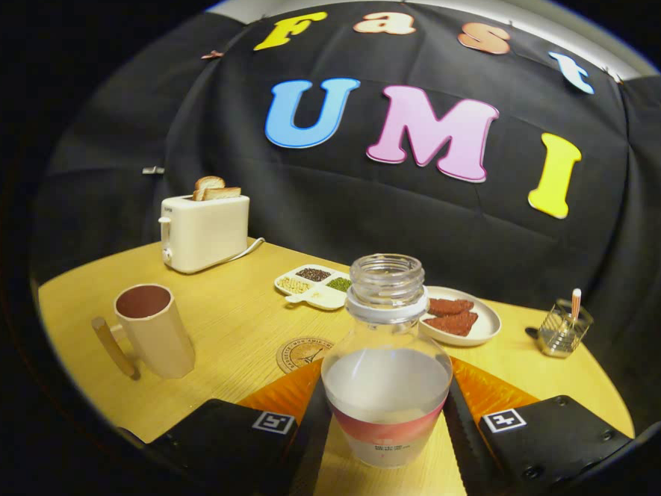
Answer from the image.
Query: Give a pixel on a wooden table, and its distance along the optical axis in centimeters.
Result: column 235, row 330, 30.9 centimeters
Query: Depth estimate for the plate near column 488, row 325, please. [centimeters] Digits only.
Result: 35.6
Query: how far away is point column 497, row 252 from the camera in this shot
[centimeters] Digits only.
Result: 56.0
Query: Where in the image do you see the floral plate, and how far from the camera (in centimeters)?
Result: not found
